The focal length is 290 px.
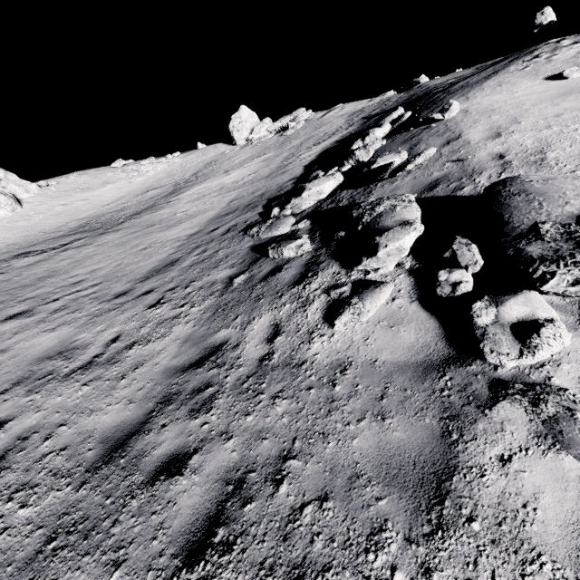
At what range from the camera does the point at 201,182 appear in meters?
21.3

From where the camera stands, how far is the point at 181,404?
178 inches

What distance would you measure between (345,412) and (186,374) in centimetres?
299

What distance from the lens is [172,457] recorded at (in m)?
3.74

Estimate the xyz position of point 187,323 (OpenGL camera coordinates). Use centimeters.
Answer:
(-229, -76, -646)

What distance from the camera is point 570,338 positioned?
3.07m

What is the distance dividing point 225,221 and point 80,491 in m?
9.87

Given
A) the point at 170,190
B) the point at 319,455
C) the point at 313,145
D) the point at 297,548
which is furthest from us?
the point at 170,190

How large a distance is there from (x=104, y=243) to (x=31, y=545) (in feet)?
47.1

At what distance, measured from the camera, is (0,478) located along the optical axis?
13.8ft

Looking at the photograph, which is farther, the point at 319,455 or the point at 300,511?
the point at 319,455

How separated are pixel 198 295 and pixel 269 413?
4.31 m

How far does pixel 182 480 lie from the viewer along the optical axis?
135 inches

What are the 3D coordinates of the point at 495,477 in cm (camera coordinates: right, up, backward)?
(179, -163, -253)

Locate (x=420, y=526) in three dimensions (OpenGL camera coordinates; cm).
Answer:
(108, -195, -240)

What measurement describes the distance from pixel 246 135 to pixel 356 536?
31.7 meters

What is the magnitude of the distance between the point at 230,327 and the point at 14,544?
3.78 metres

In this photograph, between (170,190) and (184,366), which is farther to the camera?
(170,190)

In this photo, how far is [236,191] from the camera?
16.2 m

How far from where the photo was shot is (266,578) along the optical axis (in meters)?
2.42

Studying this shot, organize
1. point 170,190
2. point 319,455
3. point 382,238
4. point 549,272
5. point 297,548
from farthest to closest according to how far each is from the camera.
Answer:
1. point 170,190
2. point 382,238
3. point 549,272
4. point 319,455
5. point 297,548

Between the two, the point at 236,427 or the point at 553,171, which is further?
the point at 553,171

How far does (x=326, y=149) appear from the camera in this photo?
15.8m
